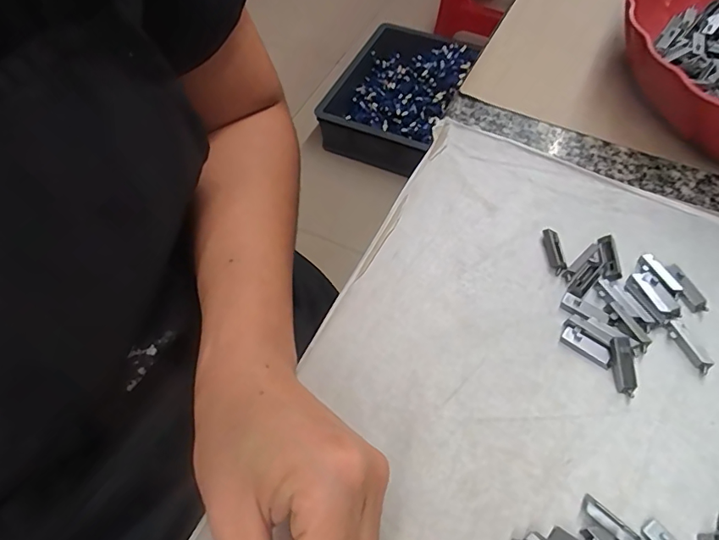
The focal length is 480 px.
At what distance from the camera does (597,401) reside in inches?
8.60

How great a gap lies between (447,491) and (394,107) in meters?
1.185

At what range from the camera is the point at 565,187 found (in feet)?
0.922

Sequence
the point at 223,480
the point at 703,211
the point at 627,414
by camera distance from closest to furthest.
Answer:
the point at 223,480 < the point at 627,414 < the point at 703,211

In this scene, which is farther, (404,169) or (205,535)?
(404,169)

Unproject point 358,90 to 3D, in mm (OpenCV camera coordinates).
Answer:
(-3, -505, 1360)

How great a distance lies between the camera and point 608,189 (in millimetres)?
276

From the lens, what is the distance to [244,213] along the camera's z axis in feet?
0.871

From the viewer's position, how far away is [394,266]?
26.1 cm

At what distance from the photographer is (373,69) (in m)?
1.391

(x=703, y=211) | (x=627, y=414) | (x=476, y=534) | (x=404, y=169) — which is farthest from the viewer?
(x=404, y=169)

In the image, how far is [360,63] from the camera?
1.409m

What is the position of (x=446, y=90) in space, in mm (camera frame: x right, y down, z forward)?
(216, -445, 1199)

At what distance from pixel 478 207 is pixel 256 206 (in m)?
0.127

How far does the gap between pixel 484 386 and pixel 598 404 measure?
0.051 meters

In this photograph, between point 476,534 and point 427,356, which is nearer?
point 476,534

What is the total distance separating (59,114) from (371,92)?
1.248 meters

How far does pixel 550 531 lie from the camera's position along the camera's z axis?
192mm

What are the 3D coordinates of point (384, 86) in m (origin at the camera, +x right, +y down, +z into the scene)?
(0.069, -0.505, 1.330)

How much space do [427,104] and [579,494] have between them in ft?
3.788

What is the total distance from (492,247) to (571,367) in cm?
7.4

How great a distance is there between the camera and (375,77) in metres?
1.366

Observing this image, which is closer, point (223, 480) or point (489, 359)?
point (223, 480)
